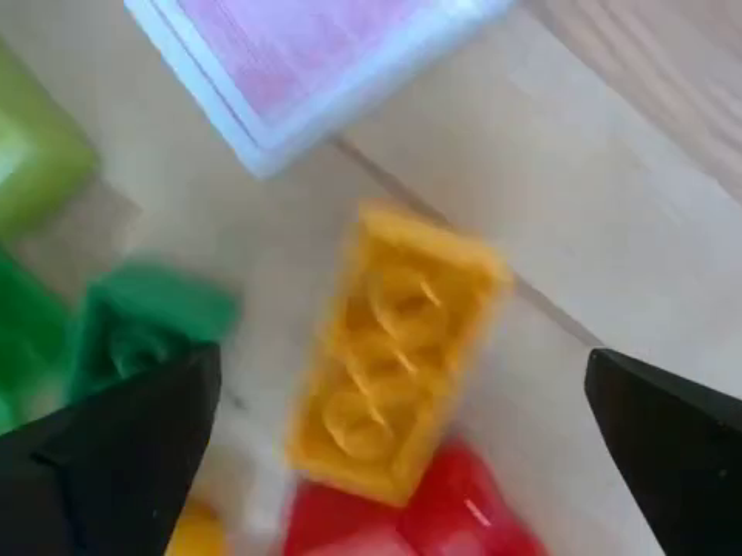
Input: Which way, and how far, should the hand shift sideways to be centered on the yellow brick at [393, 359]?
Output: 0.003 m left.
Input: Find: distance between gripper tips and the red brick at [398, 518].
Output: 0.039 m.
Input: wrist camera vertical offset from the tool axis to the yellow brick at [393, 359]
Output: 0.001 m up.
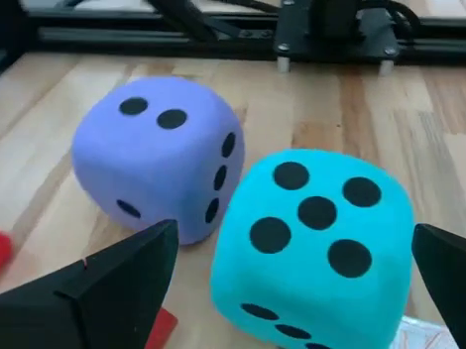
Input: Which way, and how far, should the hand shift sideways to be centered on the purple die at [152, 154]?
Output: 0.069 m left.
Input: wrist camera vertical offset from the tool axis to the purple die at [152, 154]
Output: 0.010 m up.
